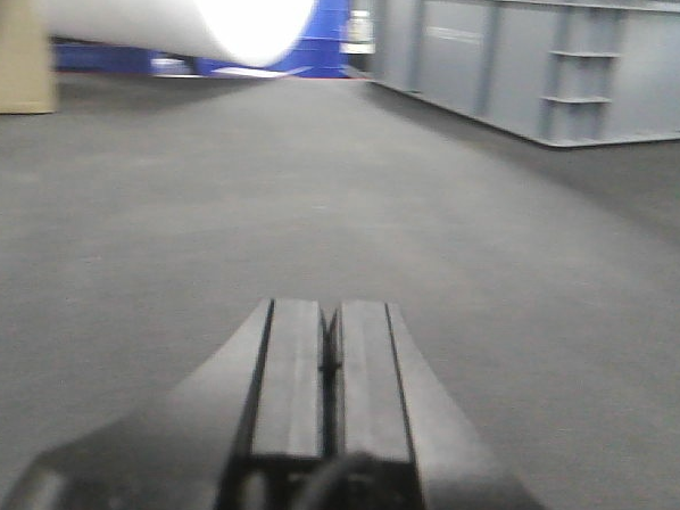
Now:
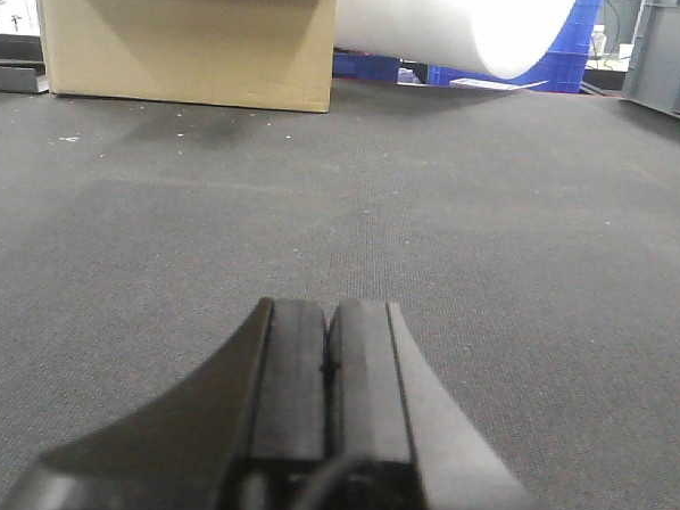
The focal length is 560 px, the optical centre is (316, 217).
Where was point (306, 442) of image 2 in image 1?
moved
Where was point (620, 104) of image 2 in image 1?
[366, 86]
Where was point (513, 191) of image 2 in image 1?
[234, 186]
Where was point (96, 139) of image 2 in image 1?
out of view
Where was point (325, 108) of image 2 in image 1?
[50, 108]
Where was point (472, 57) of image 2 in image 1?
[215, 46]
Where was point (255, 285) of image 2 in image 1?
out of view
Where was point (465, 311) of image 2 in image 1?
[126, 339]
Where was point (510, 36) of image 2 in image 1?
[252, 24]
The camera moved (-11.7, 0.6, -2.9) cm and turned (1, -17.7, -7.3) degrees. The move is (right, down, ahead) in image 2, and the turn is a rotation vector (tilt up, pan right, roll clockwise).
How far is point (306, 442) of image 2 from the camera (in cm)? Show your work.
In image 1: it moved, so can't triangulate
Estimated depth ≈ 7.5 cm
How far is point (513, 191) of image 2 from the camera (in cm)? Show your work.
In image 1: (234, 186)
Lens distortion: small
Corrected for the turn = (234, 186) rotated by (-1, 17.7, 7.3) degrees = (412, 197)
Parallax in x = 412 - 513 = -101 px
Pixels from centre = 412 - 316 = 96 px
Depth = (focal length * move right - pixels from centre * move ahead) / parallax = (560 * (-11.7) - 96 * (-2.9)) / (-101) = (-6552 - (-278.4)) / (-101) = -6273.6 / (-101) = 62.1 cm
